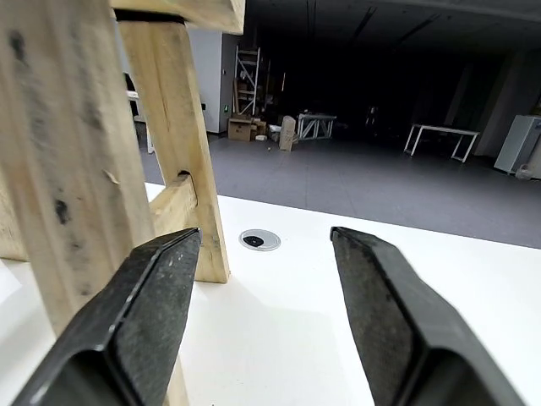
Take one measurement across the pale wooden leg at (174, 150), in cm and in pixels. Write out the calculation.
True size ≈ 4.1 cm
Endpoints: (156, 156), (207, 141)
Apparent size = √((207 - 156)² + (156 - 141)²) = 53 px
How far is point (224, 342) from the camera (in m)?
0.21
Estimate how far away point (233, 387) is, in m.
0.17
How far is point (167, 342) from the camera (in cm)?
7.1
